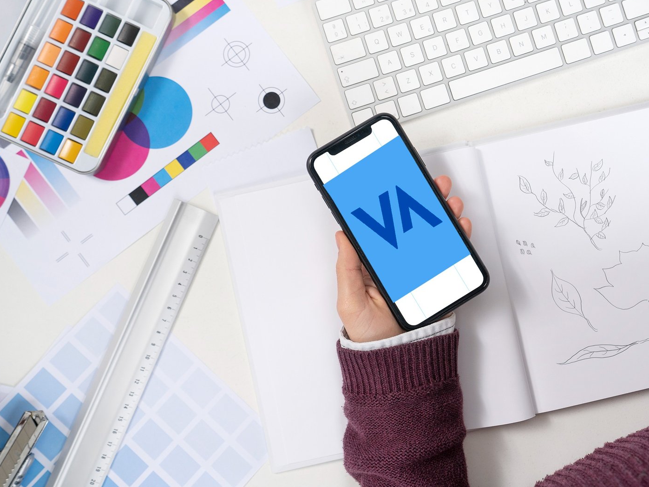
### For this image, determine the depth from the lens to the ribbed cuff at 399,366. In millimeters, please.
About 495 millimeters.

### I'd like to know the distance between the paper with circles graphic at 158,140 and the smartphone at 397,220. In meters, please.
About 0.204 meters.

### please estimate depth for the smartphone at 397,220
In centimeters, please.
About 50.0 centimeters.

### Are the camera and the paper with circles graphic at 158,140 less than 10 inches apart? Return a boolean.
False

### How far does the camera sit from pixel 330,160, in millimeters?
About 494 millimeters.

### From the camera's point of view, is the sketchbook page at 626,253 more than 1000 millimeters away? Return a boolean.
False

